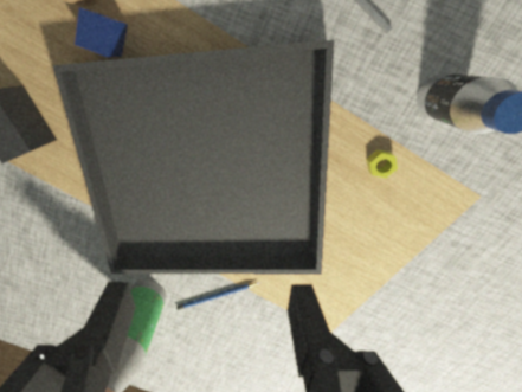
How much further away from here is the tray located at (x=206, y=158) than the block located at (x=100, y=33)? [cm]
Approximately 8.8 cm.
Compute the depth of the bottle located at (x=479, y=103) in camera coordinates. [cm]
Approximately 23.8 cm.
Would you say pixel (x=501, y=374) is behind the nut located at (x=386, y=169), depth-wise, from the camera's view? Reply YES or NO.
YES.
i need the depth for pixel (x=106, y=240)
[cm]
Approximately 34.4 cm.
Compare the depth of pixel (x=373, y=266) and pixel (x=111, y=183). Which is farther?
Pixel (x=373, y=266).
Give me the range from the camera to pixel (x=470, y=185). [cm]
Approximately 35.4 cm.
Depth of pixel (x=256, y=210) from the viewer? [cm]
Approximately 35.8 cm.
